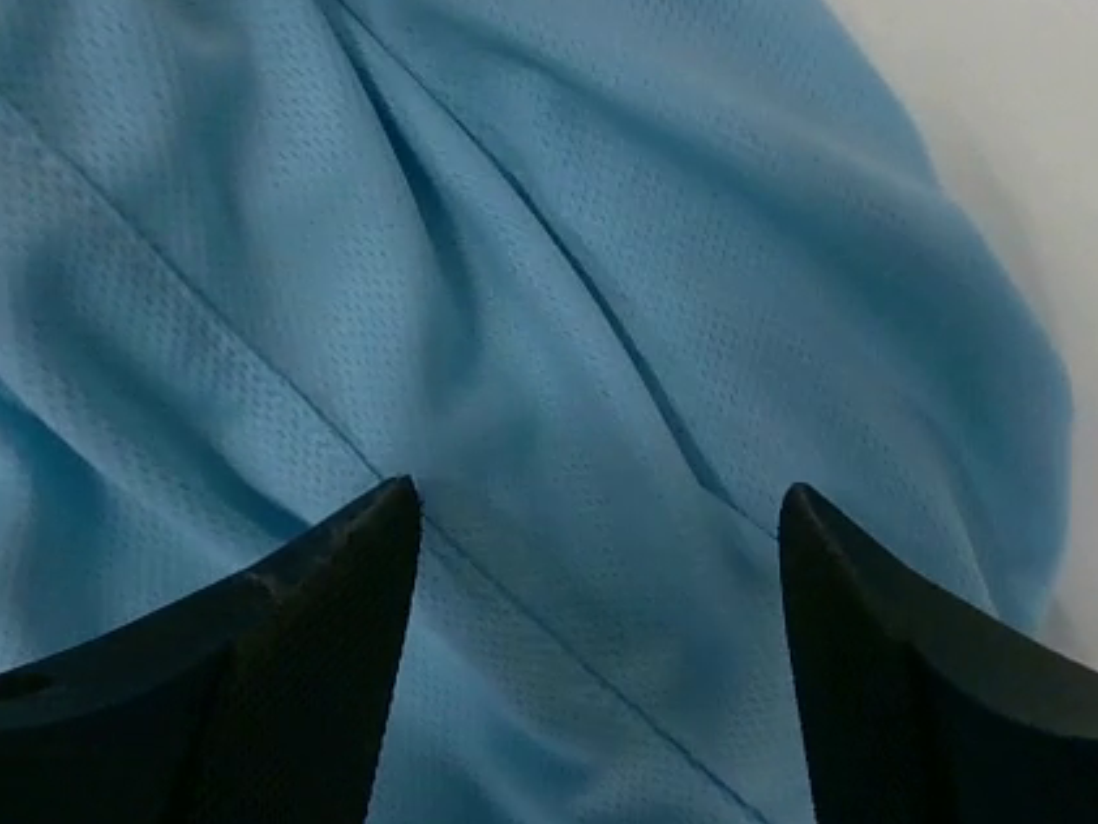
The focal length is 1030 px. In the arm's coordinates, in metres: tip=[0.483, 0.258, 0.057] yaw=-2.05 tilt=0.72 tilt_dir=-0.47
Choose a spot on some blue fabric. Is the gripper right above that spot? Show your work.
Blue fabric: pixel (280, 131)
Going straight down, the gripper lands at: (602, 475)
Gap right in the picture ≈ -0.049 m
Gap up in the picture ≈ 0.055 m
Picture right, in the arm's axes = (cos(yaw), sin(yaw)) = (cos(-2.05), sin(-2.05)) = (-0.461, -0.887)
Picture up, in the arm's axes = (-sin(yaw), cos(yaw)) = (0.887, -0.461)
Move = gap right × picture right + gap up × picture up = -0.049 × (-0.461, -0.887) + 0.055 × (0.887, -0.461) = (0.071, 0.018) m
New position = tip + move = (0.483, 0.258) + (0.071, 0.018) = (0.554, 0.276) m
Length of the move = √(0.071² + 0.018²) = 0.073 m
Lined up (within 0.02 m)? 0.073 ≥ 0.02, so no
